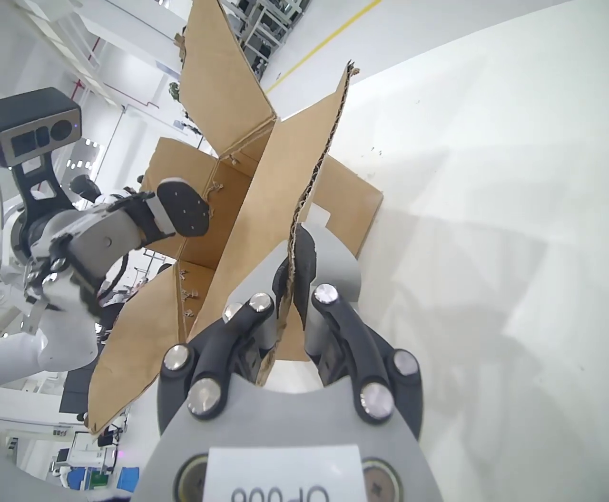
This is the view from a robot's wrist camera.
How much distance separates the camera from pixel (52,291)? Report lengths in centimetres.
Depth: 14.6 cm.
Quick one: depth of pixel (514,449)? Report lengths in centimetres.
About 12.3 cm.
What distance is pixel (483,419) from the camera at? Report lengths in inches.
About 5.6 in from the camera.
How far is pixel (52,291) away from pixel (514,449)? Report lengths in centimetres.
32.0 cm
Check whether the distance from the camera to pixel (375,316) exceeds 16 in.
no
